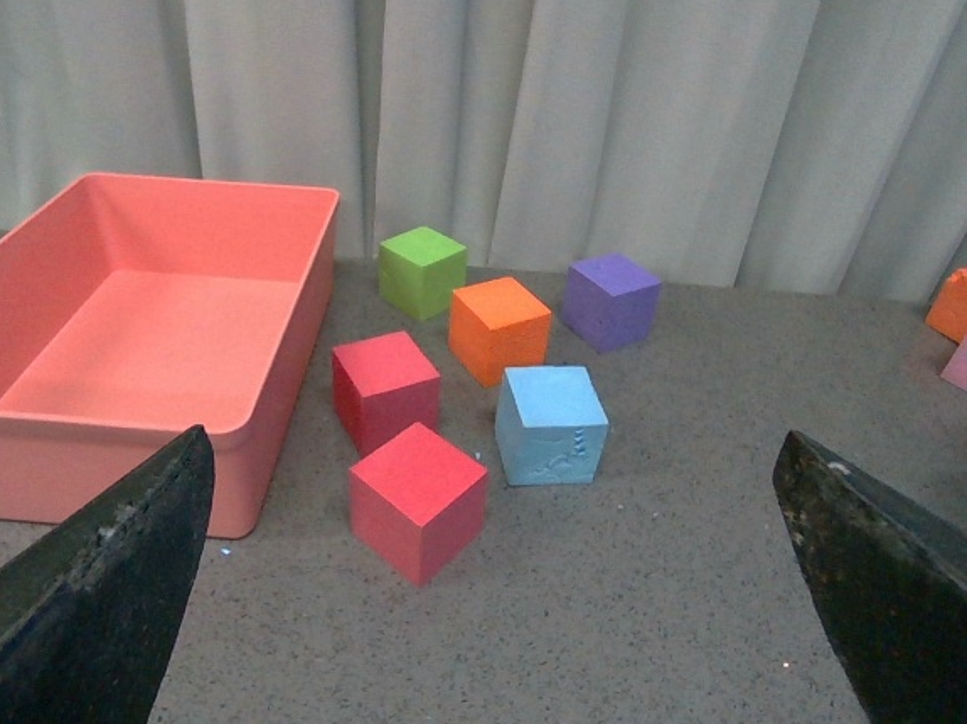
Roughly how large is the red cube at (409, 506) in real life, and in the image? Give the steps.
True span: about 7.9 cm
Endpoints: (370, 546), (463, 453)
Span in the image = sqrt((463 - 370)^2 + (546 - 453)^2) = 132 px
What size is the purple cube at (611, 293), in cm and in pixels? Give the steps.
True span: about 9.1 cm
Endpoints: (601, 351), (618, 255)
Span in the image = sqrt((618 - 601)^2 + (351 - 255)^2) = 97 px
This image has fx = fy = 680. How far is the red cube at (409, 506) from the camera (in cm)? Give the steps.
Distance from the camera = focal length * true span / span in the image = 680 * 7.9 / 132 = 40.7 cm
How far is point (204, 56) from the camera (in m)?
0.626
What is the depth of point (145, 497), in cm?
8.0
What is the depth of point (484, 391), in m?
0.549
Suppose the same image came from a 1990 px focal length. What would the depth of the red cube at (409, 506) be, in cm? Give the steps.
Distance from the camera = focal length * true span / span in the image = 1990 * 7.9 / 132 = 119.1 cm
